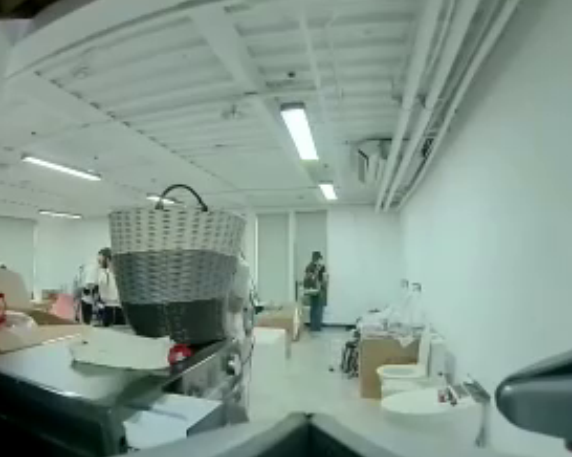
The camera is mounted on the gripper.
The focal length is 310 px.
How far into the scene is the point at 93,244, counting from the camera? Maybe 4.287 m.
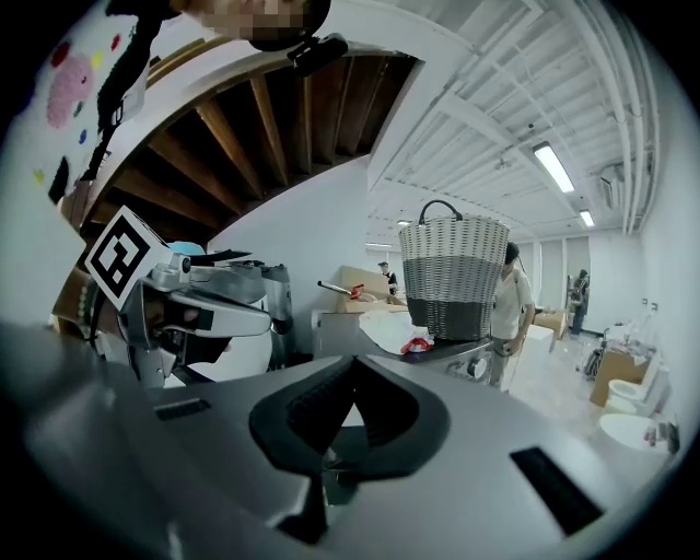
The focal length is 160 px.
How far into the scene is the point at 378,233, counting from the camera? Maybe 5.259 m.
